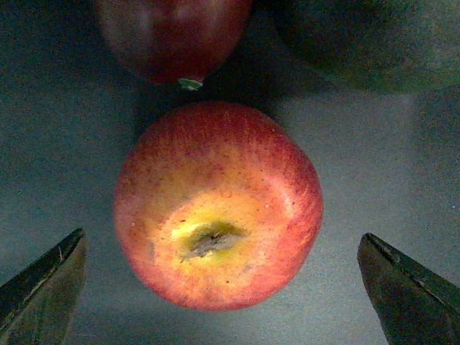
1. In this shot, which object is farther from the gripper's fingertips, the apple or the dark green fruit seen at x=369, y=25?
dark green fruit
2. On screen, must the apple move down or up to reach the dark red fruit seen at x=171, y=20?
up
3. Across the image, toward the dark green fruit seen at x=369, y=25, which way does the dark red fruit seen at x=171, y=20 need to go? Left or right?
right
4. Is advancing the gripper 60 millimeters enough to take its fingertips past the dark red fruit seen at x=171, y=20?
yes
